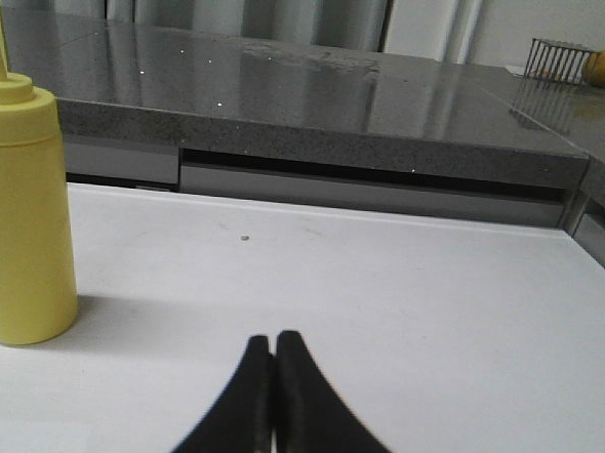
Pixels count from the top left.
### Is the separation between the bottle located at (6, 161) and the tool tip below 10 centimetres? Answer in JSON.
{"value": false}

